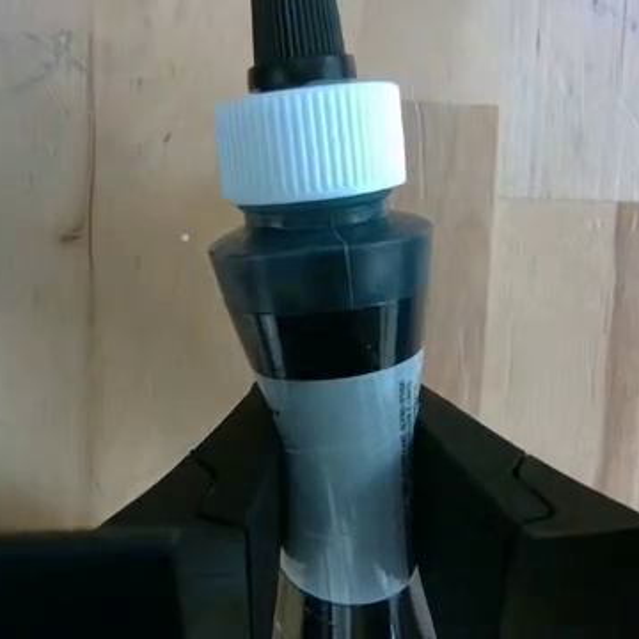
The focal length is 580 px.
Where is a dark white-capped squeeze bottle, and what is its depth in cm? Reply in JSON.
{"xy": [322, 267], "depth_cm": 7.7}
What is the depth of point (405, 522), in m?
0.089
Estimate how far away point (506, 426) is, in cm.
14.4
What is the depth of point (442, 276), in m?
0.137
